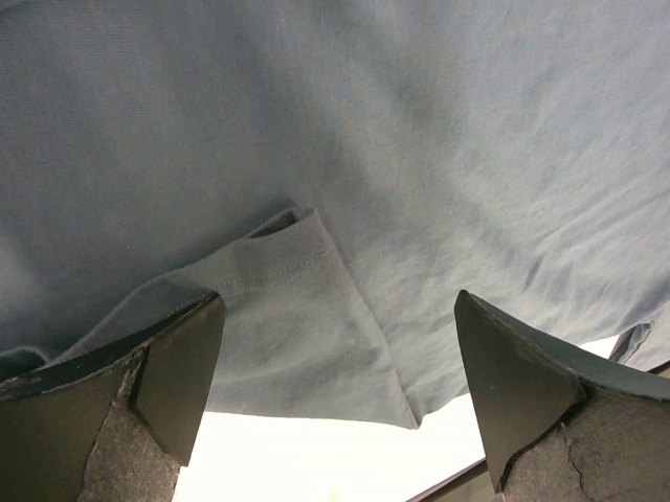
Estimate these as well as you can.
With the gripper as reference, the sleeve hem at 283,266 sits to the left.
